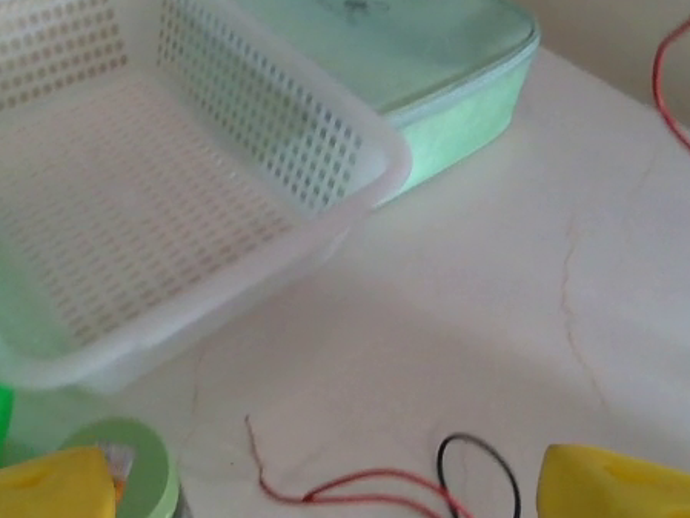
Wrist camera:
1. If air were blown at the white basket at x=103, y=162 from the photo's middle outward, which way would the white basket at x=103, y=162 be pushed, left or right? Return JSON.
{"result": "left"}
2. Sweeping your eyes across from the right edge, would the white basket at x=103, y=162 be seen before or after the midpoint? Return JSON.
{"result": "after"}
